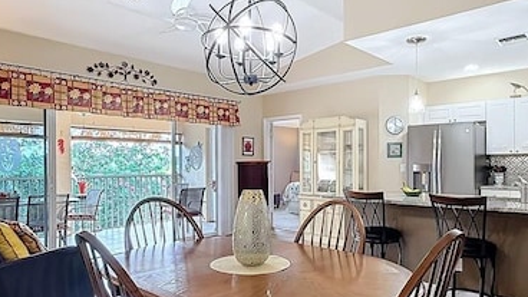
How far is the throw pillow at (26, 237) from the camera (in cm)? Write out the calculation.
Endpoints: (2, 221), (46, 251)
Actual size ≈ 37.5 cm
Size in pixels = √((46 - 2)² + (251 - 221)²) = 53 px
Focal length ≈ 420 px
Distance = focal length × actual size / size in pixels = 420 × 37.5 / 53 = 297.2 cm
